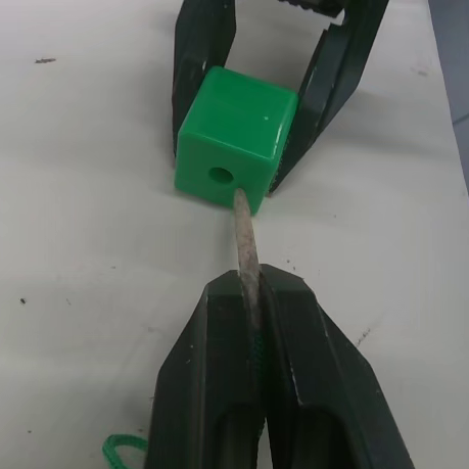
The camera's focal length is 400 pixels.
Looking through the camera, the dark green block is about 113 millimeters away.
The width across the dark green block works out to 29 millimeters.
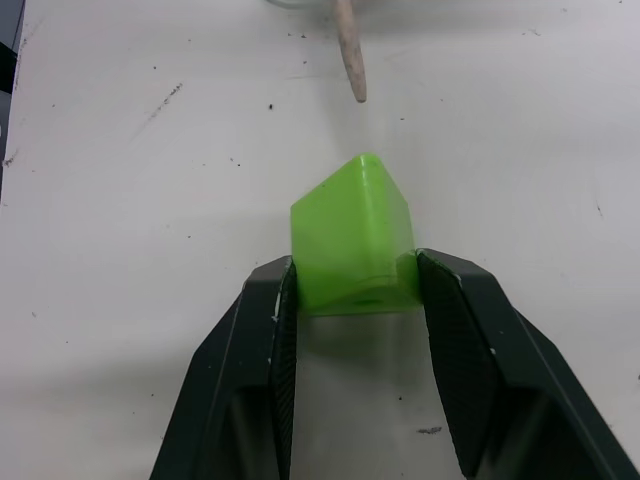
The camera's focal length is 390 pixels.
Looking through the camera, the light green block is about 81 millimeters away.
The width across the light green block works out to 29 millimeters.
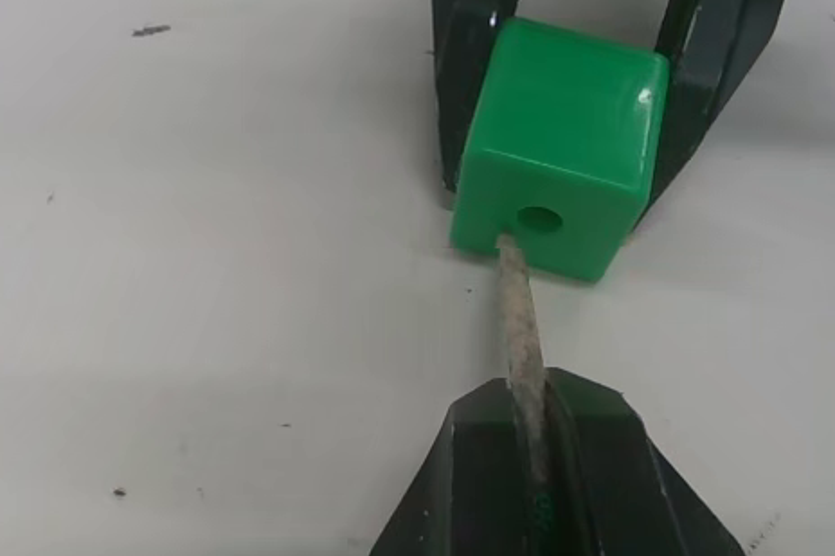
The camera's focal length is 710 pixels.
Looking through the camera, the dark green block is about 111 millimeters away.
